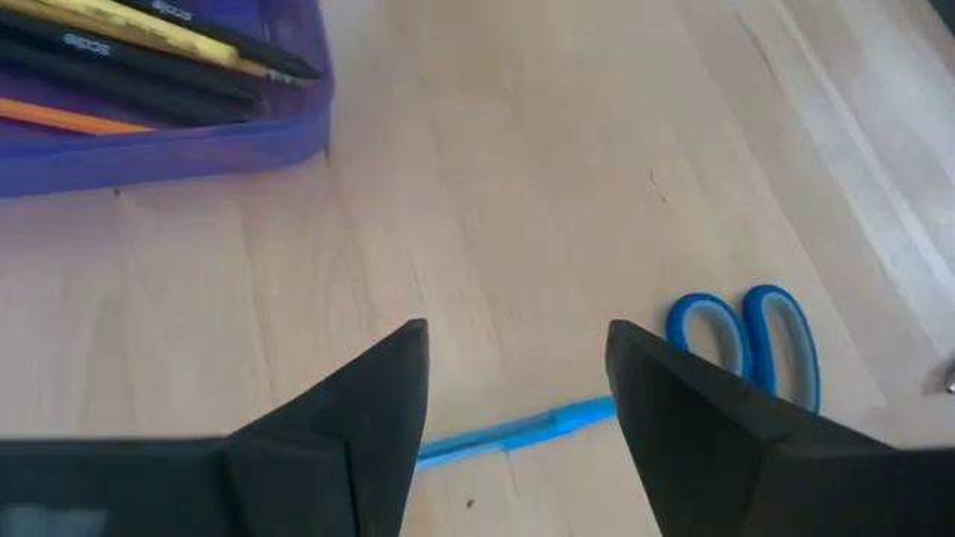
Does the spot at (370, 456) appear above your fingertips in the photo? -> No.
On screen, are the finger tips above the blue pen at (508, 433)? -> Yes.
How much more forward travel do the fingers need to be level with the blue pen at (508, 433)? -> Around 6.6cm forward.
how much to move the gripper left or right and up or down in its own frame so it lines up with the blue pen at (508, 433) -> You'd move 0.3cm right and 7.7cm down.
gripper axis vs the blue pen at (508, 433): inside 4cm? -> No.
